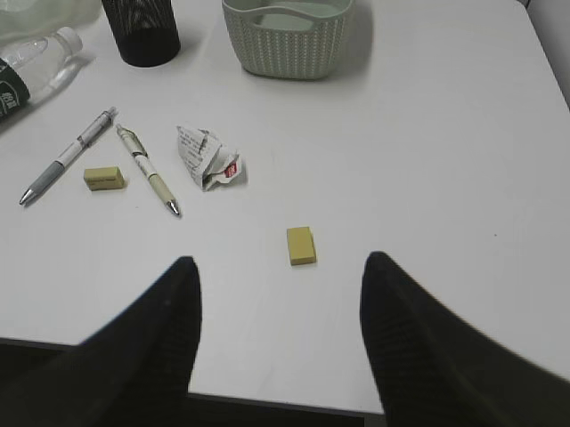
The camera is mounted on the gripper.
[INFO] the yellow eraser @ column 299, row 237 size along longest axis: 0.032 m.
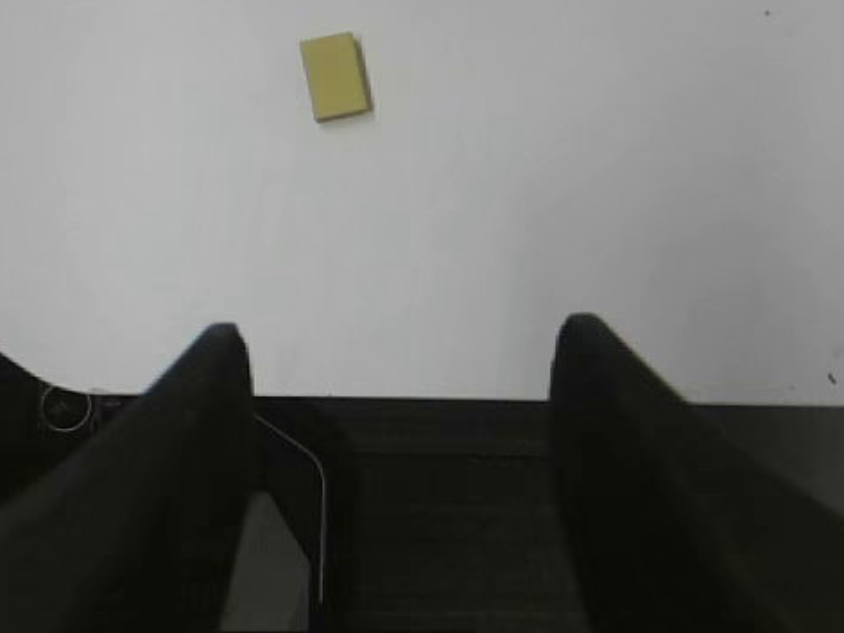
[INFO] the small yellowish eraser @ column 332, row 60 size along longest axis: 0.031 m.
